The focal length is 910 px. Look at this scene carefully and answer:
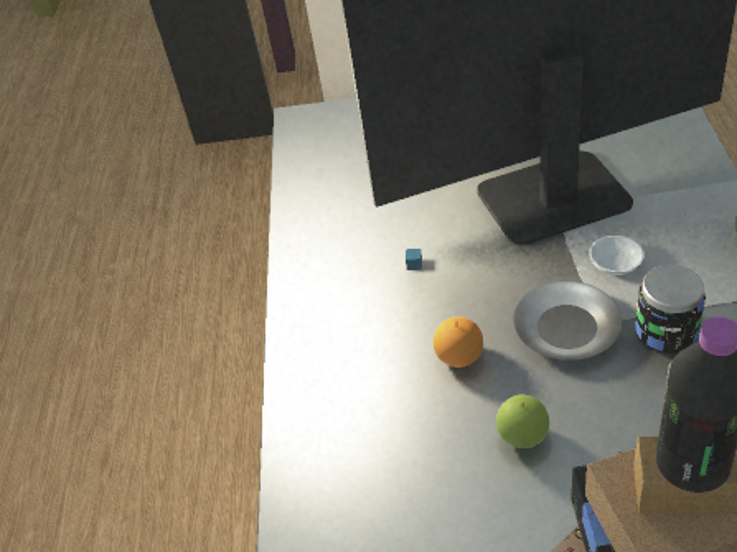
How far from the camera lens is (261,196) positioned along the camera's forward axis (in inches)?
108.83

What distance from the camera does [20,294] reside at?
2589mm

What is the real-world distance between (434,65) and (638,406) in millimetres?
536

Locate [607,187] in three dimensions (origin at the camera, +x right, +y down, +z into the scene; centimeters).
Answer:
(39.5, -14.7, 147.4)

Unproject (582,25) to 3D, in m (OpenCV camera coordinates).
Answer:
(0.306, -0.358, 1.276)

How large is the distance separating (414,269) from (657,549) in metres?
0.671

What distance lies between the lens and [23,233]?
2.782m

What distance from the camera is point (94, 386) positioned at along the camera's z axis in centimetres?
230.8

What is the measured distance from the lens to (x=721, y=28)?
1359 millimetres

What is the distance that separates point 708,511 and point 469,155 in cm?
68.6

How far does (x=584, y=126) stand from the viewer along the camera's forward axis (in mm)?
1400

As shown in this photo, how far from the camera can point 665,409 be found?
772 mm

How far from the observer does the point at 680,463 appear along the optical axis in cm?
78.4
